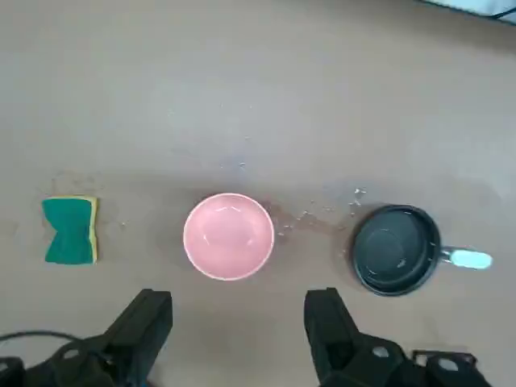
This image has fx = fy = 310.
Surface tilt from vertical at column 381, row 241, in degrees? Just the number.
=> 89
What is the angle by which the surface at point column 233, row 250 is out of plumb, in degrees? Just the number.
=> 66
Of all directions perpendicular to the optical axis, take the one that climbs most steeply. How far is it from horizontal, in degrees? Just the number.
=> 11
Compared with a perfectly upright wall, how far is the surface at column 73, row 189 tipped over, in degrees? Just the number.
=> 90
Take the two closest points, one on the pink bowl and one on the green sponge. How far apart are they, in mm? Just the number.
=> 136
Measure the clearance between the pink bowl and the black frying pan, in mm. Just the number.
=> 142
